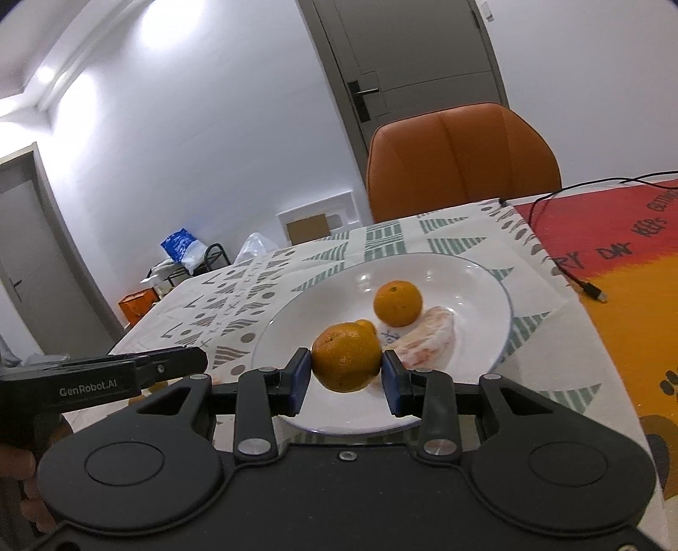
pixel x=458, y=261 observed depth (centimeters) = 27
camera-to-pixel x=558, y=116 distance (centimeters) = 90
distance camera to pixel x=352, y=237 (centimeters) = 51
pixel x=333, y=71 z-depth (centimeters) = 137
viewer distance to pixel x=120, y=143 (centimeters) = 164
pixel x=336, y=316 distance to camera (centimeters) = 31
